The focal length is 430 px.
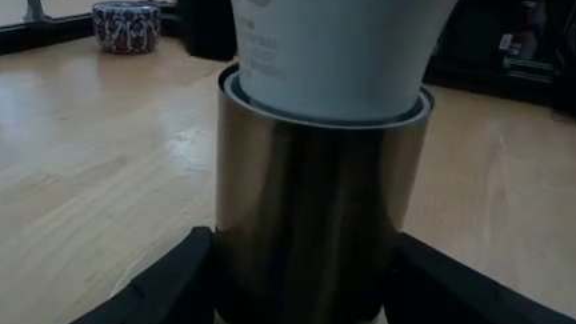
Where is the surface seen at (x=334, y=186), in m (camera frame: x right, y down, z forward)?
(0.008, 0.004, 0.074)

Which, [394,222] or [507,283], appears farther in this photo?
[507,283]

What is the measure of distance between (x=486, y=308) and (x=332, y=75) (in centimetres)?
4.3

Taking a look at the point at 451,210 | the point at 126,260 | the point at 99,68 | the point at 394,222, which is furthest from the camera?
the point at 99,68

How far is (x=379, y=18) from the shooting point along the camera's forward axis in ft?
0.204

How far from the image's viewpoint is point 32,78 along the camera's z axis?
0.989ft

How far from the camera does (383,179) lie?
0.076 meters

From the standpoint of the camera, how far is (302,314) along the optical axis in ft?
0.290

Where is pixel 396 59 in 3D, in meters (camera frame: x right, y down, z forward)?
(0.016, -0.016, 0.067)

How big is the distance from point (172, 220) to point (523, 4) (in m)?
0.337

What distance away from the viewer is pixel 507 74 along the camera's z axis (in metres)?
0.367

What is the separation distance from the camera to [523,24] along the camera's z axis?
366mm

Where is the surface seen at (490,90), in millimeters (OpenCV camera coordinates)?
(167, -60, 372)

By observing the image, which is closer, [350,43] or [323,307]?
[350,43]

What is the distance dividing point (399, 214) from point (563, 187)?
0.636 ft

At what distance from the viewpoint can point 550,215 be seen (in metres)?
0.207

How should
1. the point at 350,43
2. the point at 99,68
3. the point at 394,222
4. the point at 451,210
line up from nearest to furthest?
1. the point at 350,43
2. the point at 394,222
3. the point at 451,210
4. the point at 99,68

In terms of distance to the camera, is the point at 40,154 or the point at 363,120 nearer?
the point at 363,120

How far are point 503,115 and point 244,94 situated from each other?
11.96 inches

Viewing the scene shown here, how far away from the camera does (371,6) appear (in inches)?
2.40

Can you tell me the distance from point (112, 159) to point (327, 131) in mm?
167

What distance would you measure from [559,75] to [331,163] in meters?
0.360

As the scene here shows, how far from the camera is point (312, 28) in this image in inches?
2.51
